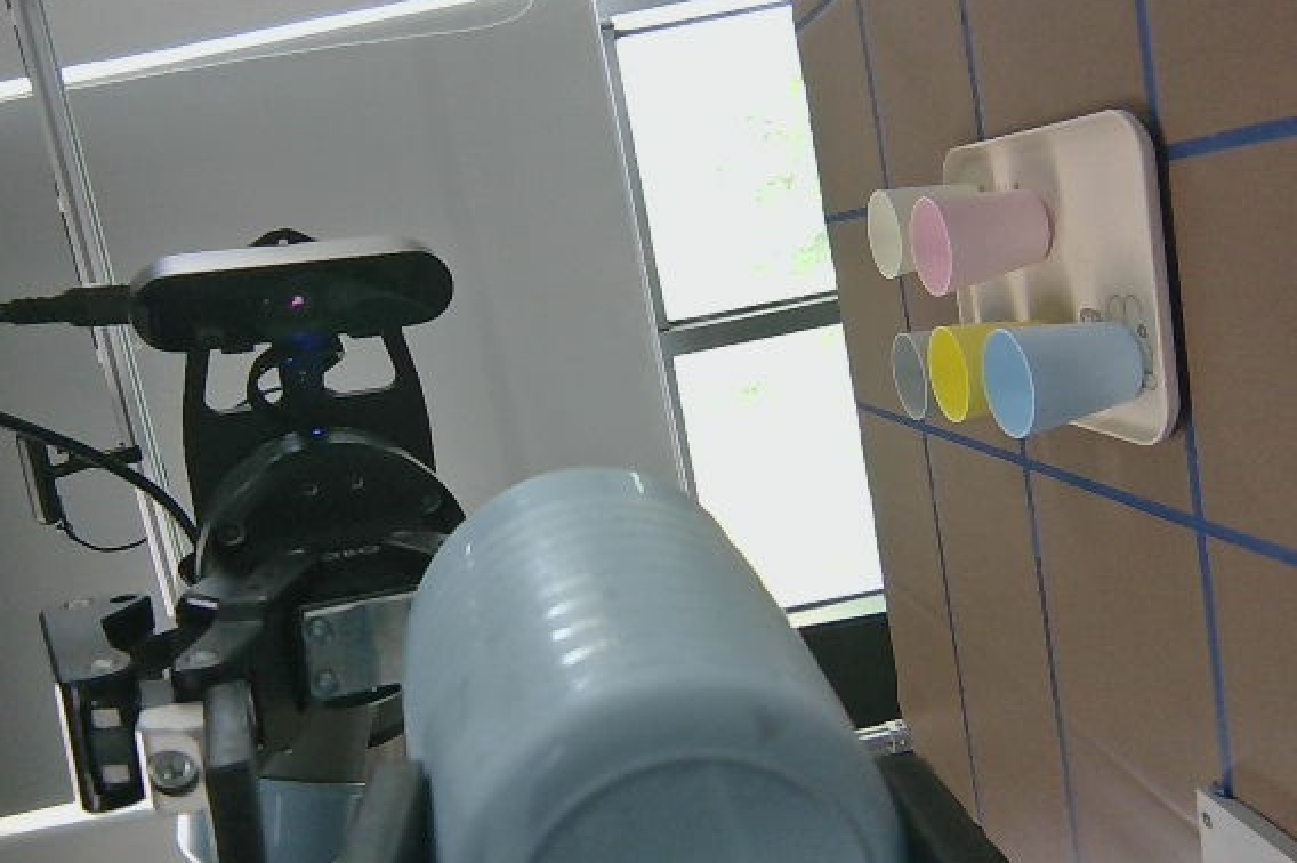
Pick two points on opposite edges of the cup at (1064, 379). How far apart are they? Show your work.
Actual size: about 6.4 cm
Edges: (1059, 326), (1069, 421)
Size in pixels = sqrt((1069 - 1059)^2 + (421 - 326)^2) = 96 px
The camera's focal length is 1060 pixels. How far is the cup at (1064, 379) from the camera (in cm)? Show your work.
Distance from the camera = focal length * actual size / size in pixels = 1060 * 6.4 / 96 = 70.7 cm
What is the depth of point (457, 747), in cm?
13.1
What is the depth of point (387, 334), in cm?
30.3
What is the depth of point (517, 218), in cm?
229.3
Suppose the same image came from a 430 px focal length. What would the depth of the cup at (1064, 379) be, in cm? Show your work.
Distance from the camera = focal length * actual size / size in pixels = 430 * 6.4 / 96 = 28.7 cm
